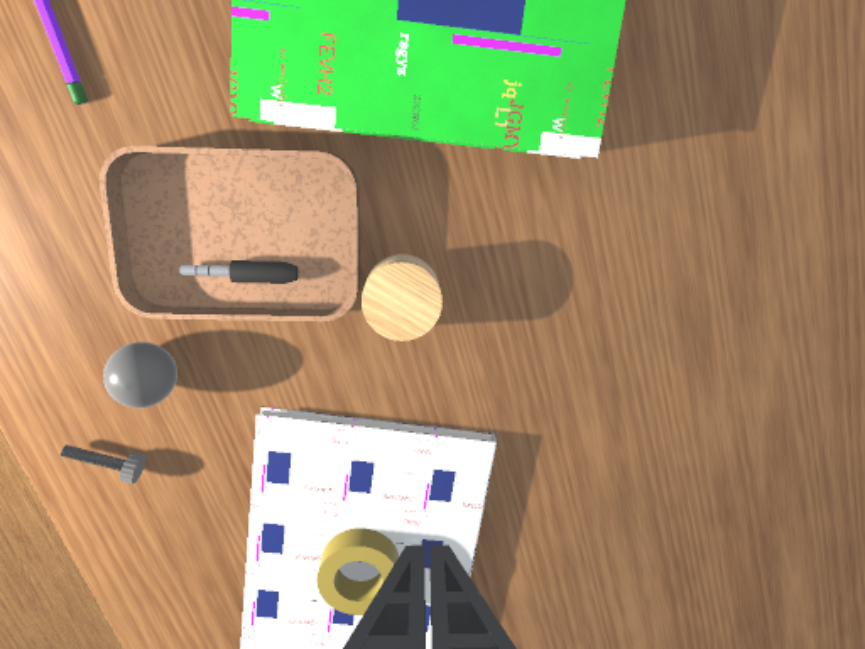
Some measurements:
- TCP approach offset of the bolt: 0.235 metres.
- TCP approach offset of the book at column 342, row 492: 0.243 metres.
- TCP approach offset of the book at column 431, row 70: 0.216 metres.
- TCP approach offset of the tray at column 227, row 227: 0.246 metres.
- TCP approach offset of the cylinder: 0.222 metres.
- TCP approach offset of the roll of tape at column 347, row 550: 0.225 metres.
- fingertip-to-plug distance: 0.256 metres.
